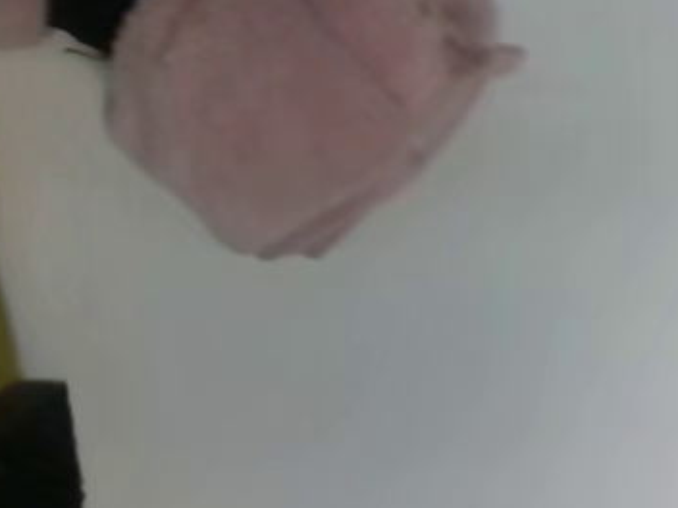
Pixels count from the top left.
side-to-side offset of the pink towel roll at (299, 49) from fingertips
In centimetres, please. left: 3.7 cm
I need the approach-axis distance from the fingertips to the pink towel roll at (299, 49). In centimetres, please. 15.6 cm
